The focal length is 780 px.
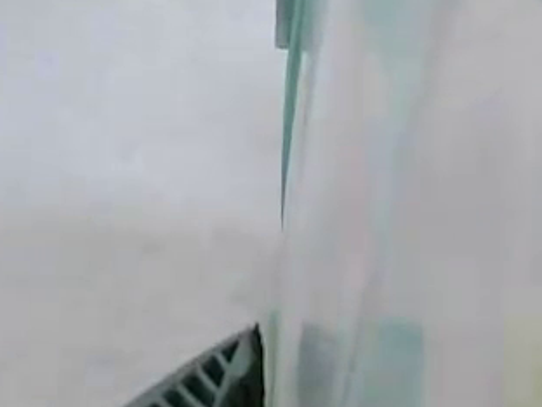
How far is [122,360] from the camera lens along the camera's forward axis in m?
0.255

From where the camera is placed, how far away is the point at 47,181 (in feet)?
1.005

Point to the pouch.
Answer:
(483, 138)

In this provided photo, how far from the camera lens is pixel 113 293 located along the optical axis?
272 millimetres

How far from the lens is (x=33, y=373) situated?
0.253 meters

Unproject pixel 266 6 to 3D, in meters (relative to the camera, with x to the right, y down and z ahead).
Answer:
(-0.002, -0.095, 0.378)

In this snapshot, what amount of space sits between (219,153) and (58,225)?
6.8 cm

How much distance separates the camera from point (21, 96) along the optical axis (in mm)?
338

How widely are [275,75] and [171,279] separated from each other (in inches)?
4.49

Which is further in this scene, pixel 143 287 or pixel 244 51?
pixel 244 51

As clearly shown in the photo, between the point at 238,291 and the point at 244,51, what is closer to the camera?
the point at 238,291

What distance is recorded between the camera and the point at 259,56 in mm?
353

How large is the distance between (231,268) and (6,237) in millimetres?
83

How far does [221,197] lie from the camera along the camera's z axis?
300 millimetres

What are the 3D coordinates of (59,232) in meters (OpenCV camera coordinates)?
(-0.077, 0.010, 0.290)

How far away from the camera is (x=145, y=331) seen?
0.860 ft

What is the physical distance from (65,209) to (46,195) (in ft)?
0.035
